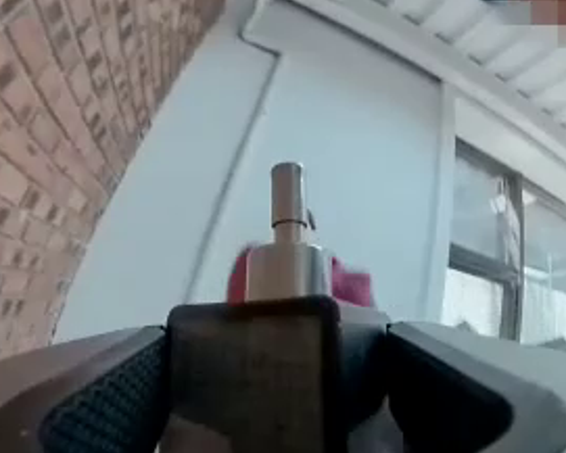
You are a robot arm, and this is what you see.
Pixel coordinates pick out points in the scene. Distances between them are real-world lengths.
**Question:** Say how far the spot at pixel [174, 155] is from the spot at pixel [145, 428]. No need to be exact. Say it as you would aloud.
**Answer:** forty-five inches

**Question:** Given the spot at pixel [362, 130] and the spot at pixel [115, 314], return the one closer to the camera.
**Answer:** the spot at pixel [115, 314]

**Question:** What margin of depth does the spot at pixel [529, 109] have over the spot at pixel [145, 428]? No need to be exact. Say it as you would aloud.
**Answer:** sixty-two inches

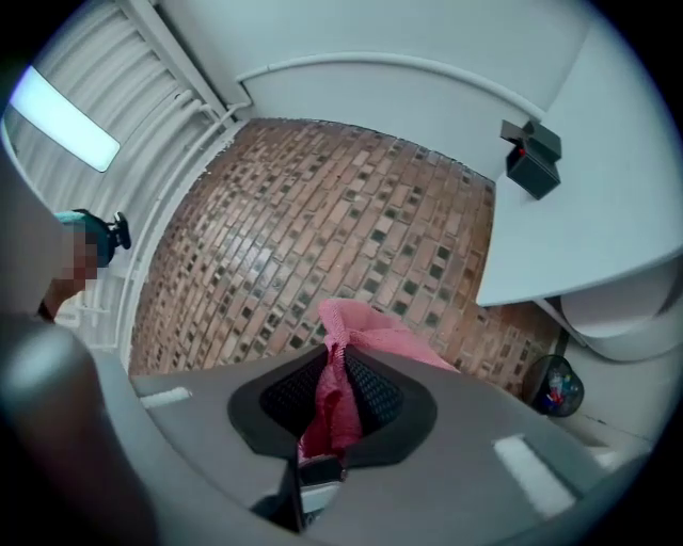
**Question:** Say how far the spot at pixel [336, 210] is from the spot at pixel [285, 343]. No need to be exact. Say it as you would aloud.
**Answer:** twenty-two inches

**Question:** Given the spot at pixel [245, 372] and the spot at pixel [429, 170], return the one closer to the camera.
**Answer:** the spot at pixel [245, 372]

